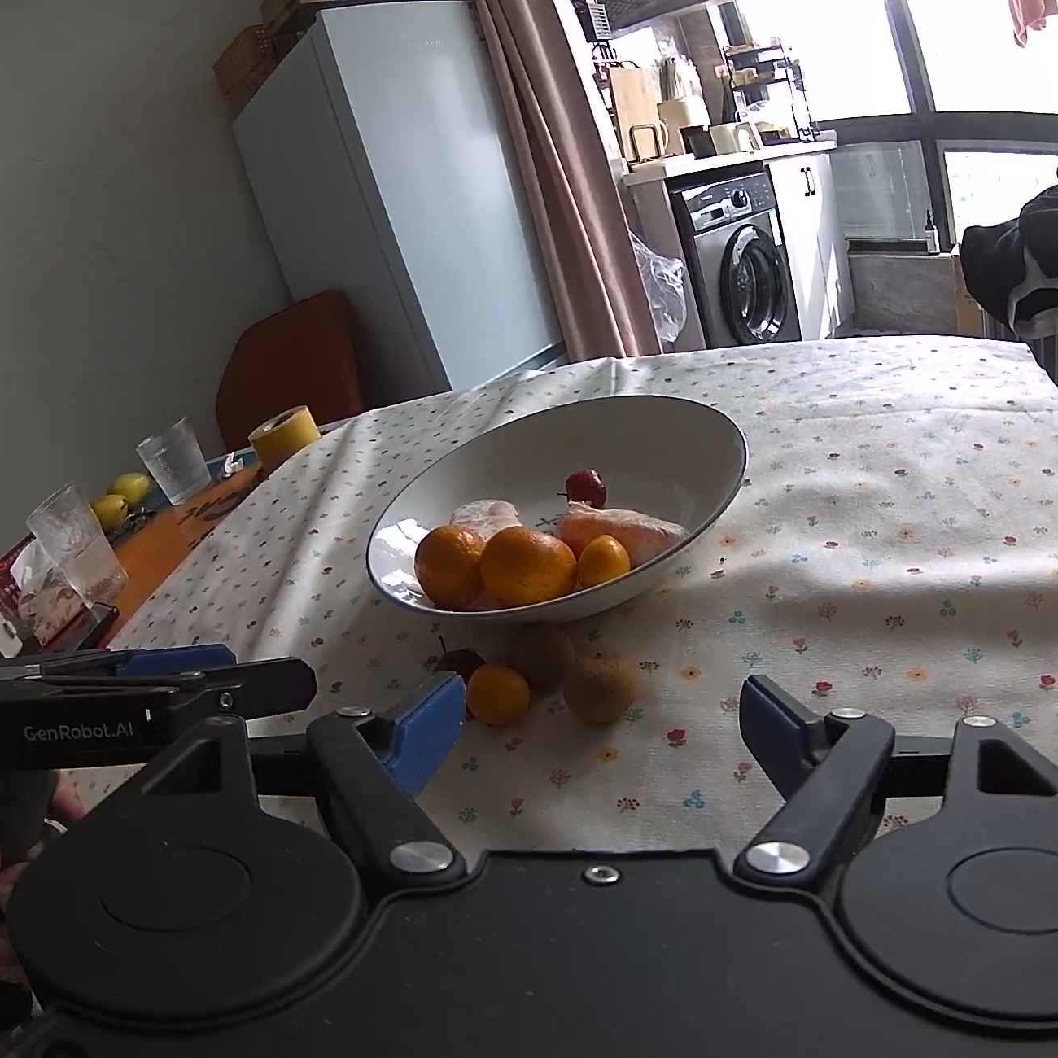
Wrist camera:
* **the brown kiwi seen at x=599, y=688 width (cm):** 2.7
* **distance from camera to the brown kiwi seen at x=599, y=688 (cm):** 21.3
* **closer: the white bowl seen at x=666, y=456 or the yellow tape roll seen at x=287, y=431:** white bowl
